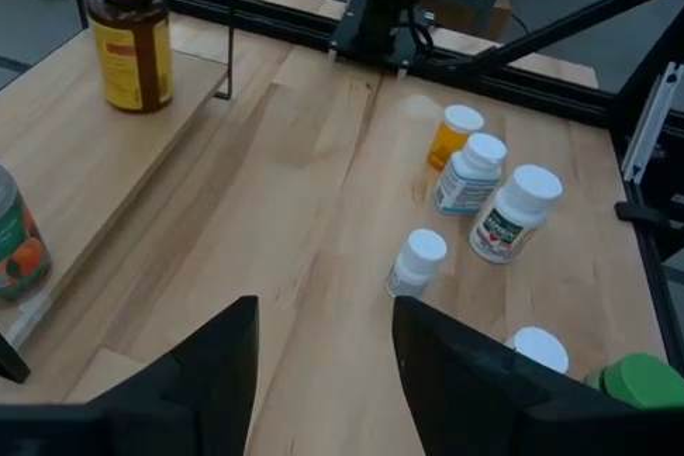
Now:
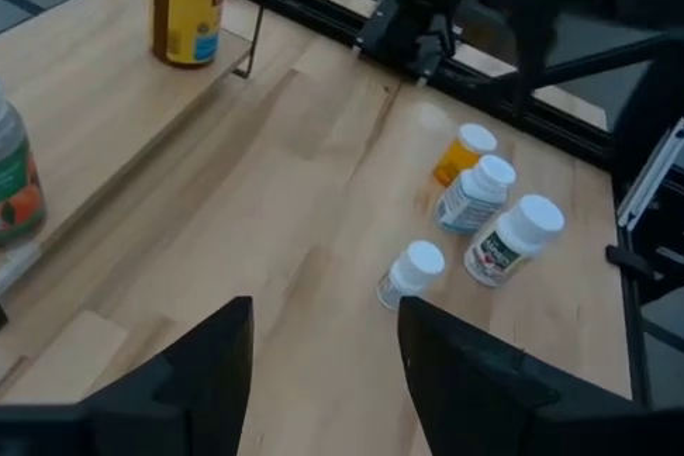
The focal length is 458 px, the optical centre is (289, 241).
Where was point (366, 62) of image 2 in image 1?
[344, 63]
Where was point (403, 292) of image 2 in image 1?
[410, 283]
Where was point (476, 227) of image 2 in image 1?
[477, 206]
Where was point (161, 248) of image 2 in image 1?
[168, 278]
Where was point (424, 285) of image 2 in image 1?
[431, 272]
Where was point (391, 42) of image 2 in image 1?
[366, 40]
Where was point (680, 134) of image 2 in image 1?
[671, 78]
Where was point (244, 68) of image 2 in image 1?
[224, 90]
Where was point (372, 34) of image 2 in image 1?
[345, 35]
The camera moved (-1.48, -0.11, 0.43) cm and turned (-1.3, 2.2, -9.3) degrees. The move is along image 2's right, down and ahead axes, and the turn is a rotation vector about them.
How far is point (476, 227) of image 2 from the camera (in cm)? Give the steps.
Same point in image 1: (477, 206)
Lens distortion: small
Without the rotation = (477, 206) rotated by (1.3, -2.2, 9.3) degrees = (461, 225)
Disparity in x = 461 - 476 = -15 px
Pixels from centre = 461 - 289 = 172 px
Depth = (focal length * move right - pixels from centre * move ahead) / disparity = (458 * (-1.48) - 172 * 0.43) / (-15) = (-677.84 - 73.96) / (-15) = -751.8 / (-15) = 50.1 cm
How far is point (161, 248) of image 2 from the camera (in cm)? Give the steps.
Same point in image 1: (168, 278)
Lens distortion: small
Without the rotation = (168, 278) rotated by (1.3, -2.2, 9.3) degrees = (146, 246)
Disparity in x = 146 - 161 = -15 px
Pixels from centre = 146 - 289 = -143 px
Depth = (focal length * move right - pixels from centre * move ahead) / disparity = (458 * (-1.48) - (-143) * 0.43) / (-15) = (-677.84 - (-61.49)) / (-15) = -616.35 / (-15) = 41.1 cm
